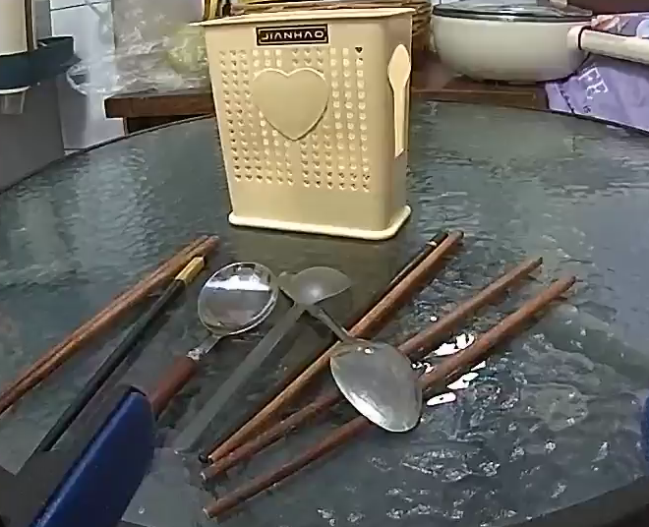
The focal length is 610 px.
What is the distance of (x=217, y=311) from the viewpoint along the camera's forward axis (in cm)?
33.2

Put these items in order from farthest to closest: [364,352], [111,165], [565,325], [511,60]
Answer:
[511,60] → [111,165] → [565,325] → [364,352]

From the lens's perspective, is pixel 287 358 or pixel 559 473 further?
pixel 287 358

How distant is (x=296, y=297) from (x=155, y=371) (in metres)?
0.10

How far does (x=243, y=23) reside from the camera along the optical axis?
39.1 centimetres

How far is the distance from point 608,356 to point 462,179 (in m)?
0.29

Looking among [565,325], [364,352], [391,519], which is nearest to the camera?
[391,519]

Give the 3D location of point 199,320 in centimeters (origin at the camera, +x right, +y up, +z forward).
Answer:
(-7.4, -3.4, 35.0)

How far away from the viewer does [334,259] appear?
413 millimetres

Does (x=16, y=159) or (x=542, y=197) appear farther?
(x=16, y=159)

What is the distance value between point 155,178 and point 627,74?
71.4 centimetres

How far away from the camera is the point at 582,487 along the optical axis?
0.692ft

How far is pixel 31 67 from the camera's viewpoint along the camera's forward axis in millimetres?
954

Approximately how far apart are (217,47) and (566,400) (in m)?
0.33

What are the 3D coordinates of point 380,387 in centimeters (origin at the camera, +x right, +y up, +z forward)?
(2.4, -5.6, 26.5)

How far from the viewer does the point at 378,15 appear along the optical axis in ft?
1.17

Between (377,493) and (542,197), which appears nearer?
(377,493)

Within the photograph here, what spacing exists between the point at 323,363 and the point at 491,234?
19.4 centimetres

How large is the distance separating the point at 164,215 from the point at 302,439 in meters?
0.30

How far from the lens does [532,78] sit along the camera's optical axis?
3.012 ft

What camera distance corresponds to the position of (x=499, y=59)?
0.91 metres

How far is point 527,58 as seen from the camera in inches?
35.13

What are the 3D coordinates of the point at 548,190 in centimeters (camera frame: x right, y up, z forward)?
(19.7, 6.3, 50.6)
